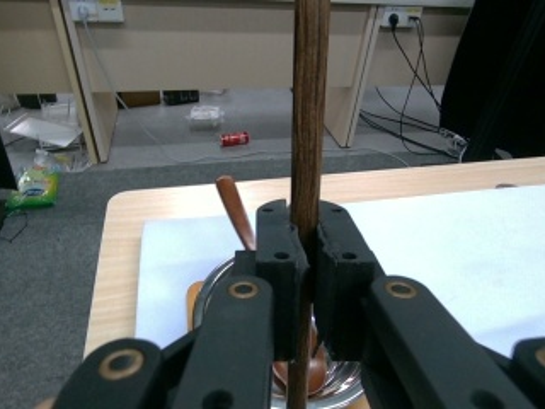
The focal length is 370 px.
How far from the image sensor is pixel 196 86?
1.560m

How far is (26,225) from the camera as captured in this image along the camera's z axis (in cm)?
131.0

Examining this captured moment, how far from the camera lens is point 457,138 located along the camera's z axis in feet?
6.771

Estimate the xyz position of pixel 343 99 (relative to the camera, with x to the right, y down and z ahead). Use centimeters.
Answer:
(35.4, -52.4, 185.3)

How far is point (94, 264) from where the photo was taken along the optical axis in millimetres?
1193

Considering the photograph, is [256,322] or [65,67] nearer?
[256,322]

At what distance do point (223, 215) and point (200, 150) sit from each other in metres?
1.463

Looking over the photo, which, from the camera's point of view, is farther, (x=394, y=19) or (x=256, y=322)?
(x=394, y=19)

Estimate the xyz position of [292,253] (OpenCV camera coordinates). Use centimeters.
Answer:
(0.4, 1.1, 8.1)

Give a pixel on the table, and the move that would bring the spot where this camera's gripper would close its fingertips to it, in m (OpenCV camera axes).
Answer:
(120, 247), offset (-0.171, 0.039, 0.278)

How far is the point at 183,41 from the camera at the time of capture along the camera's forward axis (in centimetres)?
142.9

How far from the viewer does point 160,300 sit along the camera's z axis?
319 millimetres

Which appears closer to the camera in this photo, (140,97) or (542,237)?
(542,237)

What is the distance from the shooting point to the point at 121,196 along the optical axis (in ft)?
1.510

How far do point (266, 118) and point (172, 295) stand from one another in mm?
1936

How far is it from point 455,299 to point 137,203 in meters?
0.364

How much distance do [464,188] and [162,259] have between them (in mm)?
421

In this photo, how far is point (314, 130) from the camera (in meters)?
0.090
